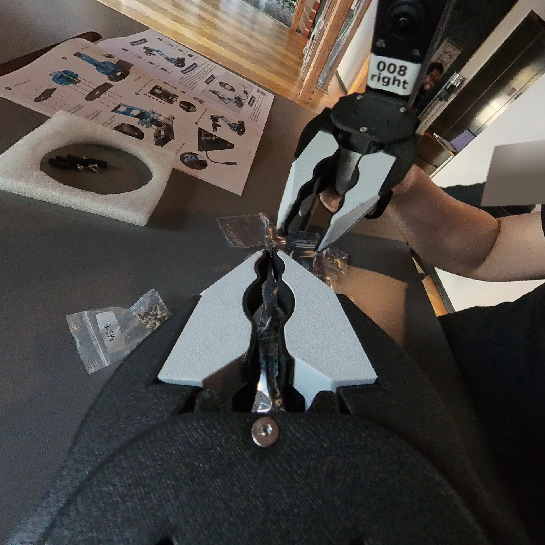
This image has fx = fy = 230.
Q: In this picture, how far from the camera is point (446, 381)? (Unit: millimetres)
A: approx. 263mm
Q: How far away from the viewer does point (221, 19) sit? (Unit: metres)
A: approx. 4.462m
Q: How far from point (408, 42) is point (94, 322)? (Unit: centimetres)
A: approx. 28.6cm
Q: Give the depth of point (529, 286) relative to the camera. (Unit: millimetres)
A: approx. 1583mm
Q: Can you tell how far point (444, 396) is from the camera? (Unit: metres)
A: approx. 0.250m
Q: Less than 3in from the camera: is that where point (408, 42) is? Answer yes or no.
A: no
